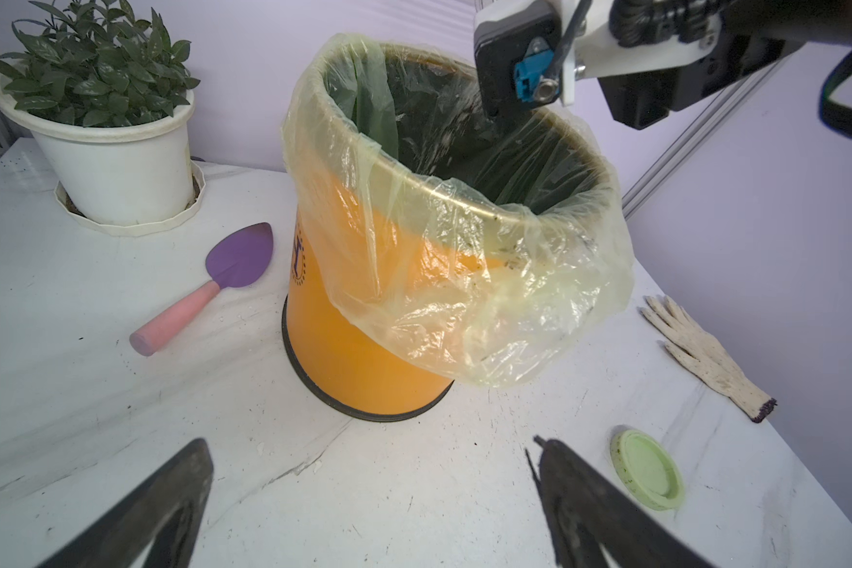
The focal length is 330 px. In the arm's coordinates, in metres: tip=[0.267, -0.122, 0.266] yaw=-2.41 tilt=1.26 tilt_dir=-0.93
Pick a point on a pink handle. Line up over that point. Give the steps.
Pink handle: at (167, 324)
Spot straight below the gripper: (299, 559)
Error right in the picture ≈ -0.160 m
Error up in the picture ≈ 0.163 m
Picture right, in the arm's axes = (cos(yaw), sin(yaw)) = (cos(-2.41), sin(-2.41)) = (-0.744, -0.668)
Picture up, in the arm's axes = (-sin(yaw), cos(yaw)) = (0.668, -0.744)
Move = error right × picture right + error up × picture up = -0.160 × (-0.744, -0.668) + 0.163 × (0.668, -0.744) = (0.228, -0.014) m
Target = tip + move = (0.267, -0.122) + (0.228, -0.014) = (0.495, -0.136) m
Distance to move = √(0.228² + (-0.014)²) = 0.228 m
Already lined up (within 0.02 m)? 0.228 ≥ 0.02, so no
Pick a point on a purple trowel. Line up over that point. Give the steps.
Purple trowel: at (238, 258)
Spot straight below the gripper: (299, 559)
Error right in the picture ≈ -0.125 m
Error up in the picture ≈ 0.278 m
Picture right, in the arm's axes = (cos(yaw), sin(yaw)) = (cos(-2.41), sin(-2.41)) = (-0.744, -0.668)
Picture up, in the arm's axes = (-sin(yaw), cos(yaw)) = (0.668, -0.744)
Move = error right × picture right + error up × picture up = -0.125 × (-0.744, -0.668) + 0.278 × (0.668, -0.744) = (0.279, -0.123) m
Target = tip + move = (0.267, -0.122) + (0.279, -0.123) = (0.546, -0.245) m
Distance to move = √(0.279² + (-0.123)²) = 0.305 m
Already lined up (within 0.02 m)? 0.305 ≥ 0.02, so no
